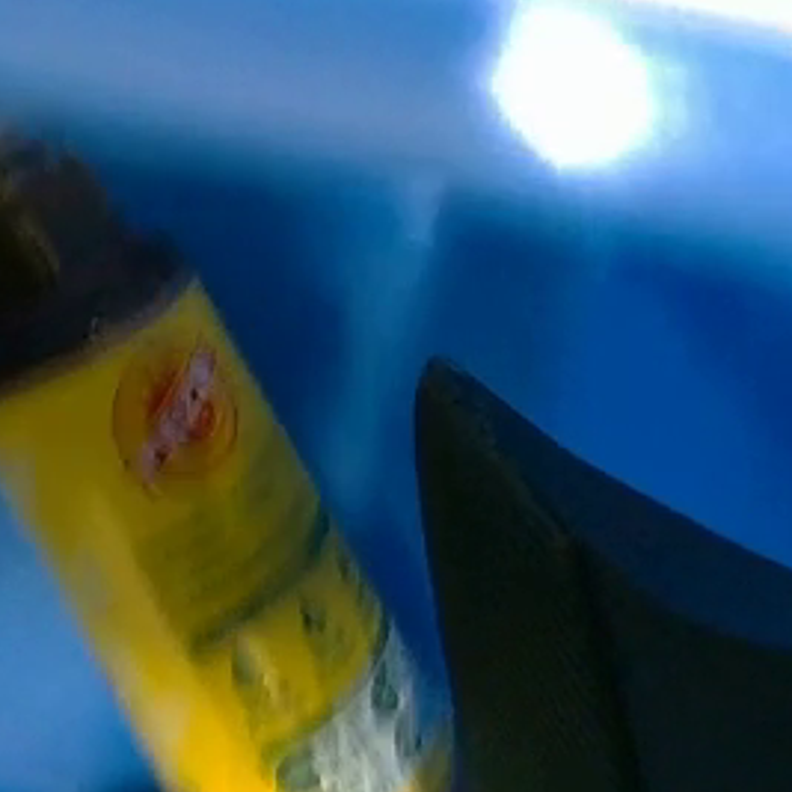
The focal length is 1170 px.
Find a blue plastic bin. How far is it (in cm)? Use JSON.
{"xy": [790, 360], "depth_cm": 11.8}
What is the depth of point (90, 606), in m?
0.15
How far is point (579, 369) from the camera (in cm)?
17.3
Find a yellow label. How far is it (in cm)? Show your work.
Position in the image: (289, 722)
Opposite edges: (114, 679), (348, 550)
Apparent span = √((348 − 114)² + (679 − 550)²) = 267 px
Actual span ≈ 3.5 cm
Depth = focal length × actual span ÷ apparent span = 1170 × 3.5 ÷ 267 = 15.3 cm
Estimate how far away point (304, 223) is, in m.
0.17
